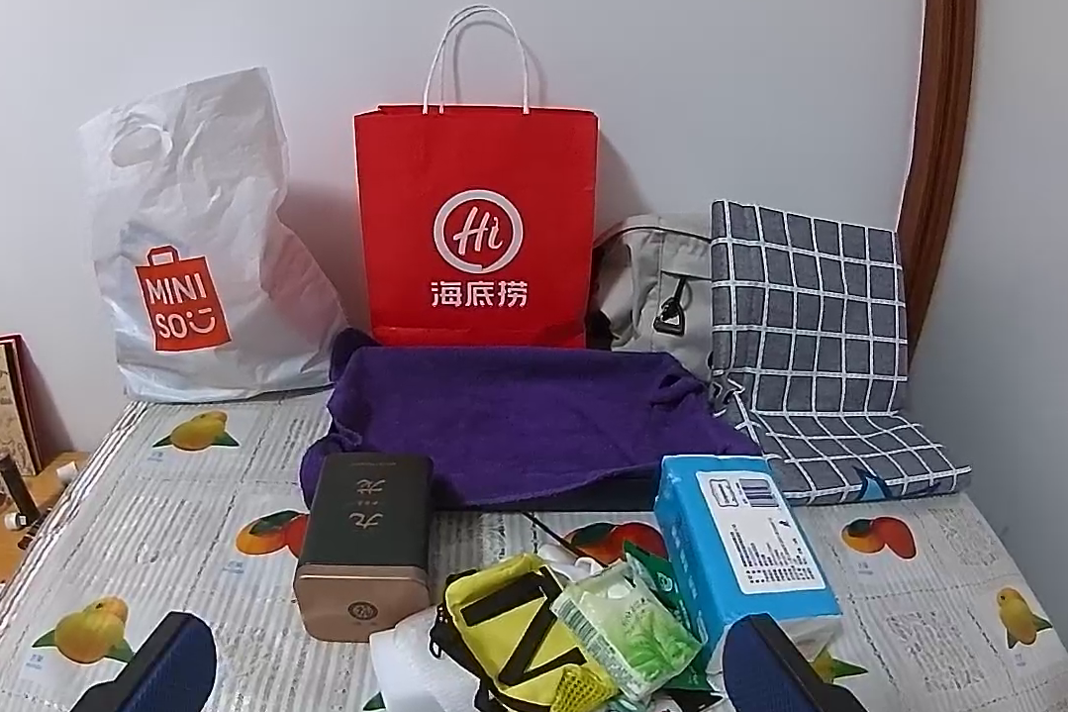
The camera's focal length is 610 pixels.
Q: To get the white Miniso bag at (200,253) more centred, should the arm rotate the camera a bit right? Return JSON.
A: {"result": "no"}
Q: Suppose a fan blew on the dark tin box at (368,540) from the side that faces the centre of the picture. Which way would it get pushed, right or left? Return JSON.
A: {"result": "left"}
